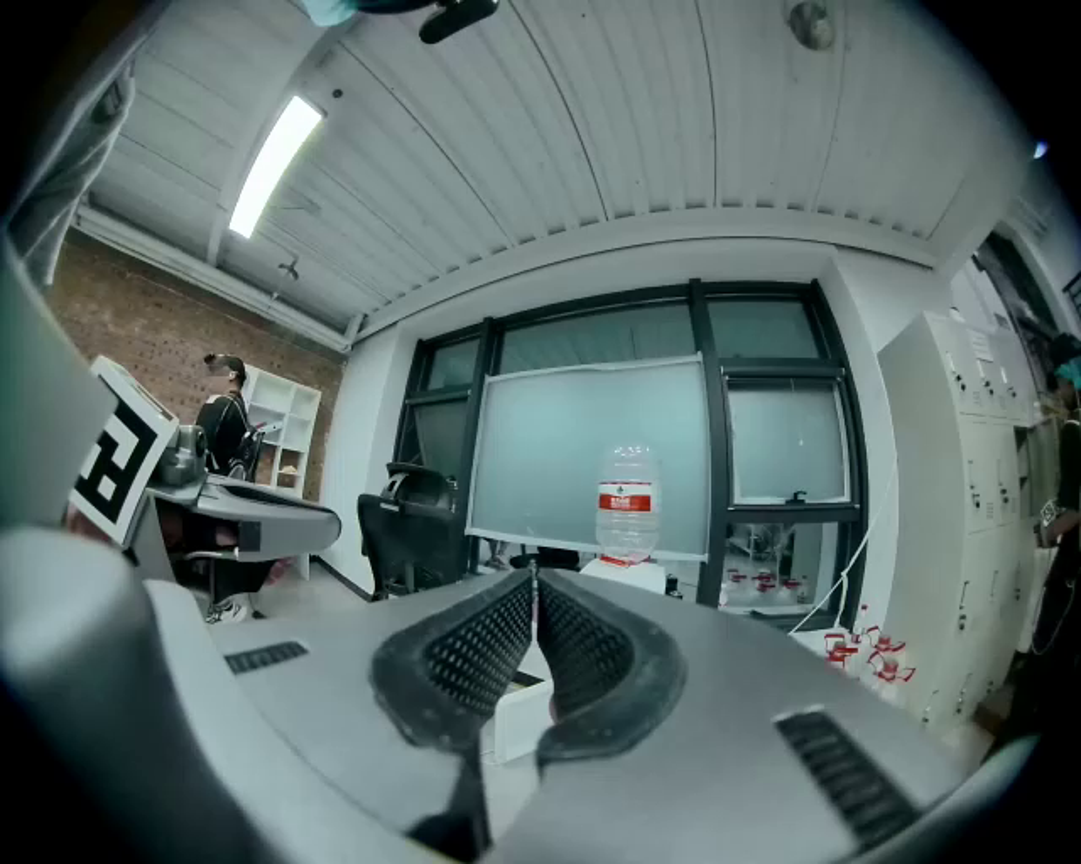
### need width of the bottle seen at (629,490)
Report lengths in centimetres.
21.3 centimetres

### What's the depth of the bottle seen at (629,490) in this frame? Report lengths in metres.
0.827 metres

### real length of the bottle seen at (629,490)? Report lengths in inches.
16.5 inches

